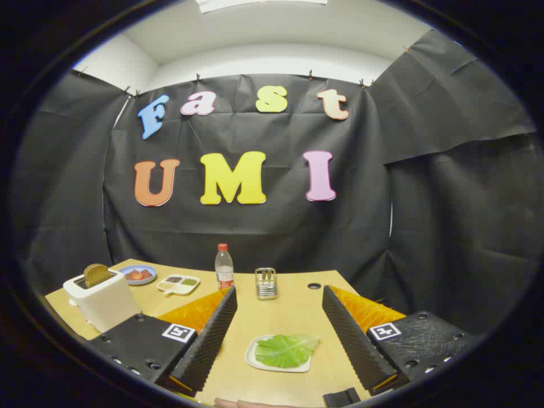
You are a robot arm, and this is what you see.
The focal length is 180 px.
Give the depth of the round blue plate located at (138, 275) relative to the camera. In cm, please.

The camera is 58.0 centimetres from the round blue plate located at (138, 275).

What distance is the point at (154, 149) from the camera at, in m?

0.924 metres.

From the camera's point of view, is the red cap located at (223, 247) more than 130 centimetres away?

no

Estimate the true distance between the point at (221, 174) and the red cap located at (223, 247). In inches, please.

Straight line: 21.0 inches.

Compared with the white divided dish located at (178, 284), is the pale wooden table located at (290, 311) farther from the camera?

no

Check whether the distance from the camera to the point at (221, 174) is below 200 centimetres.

yes

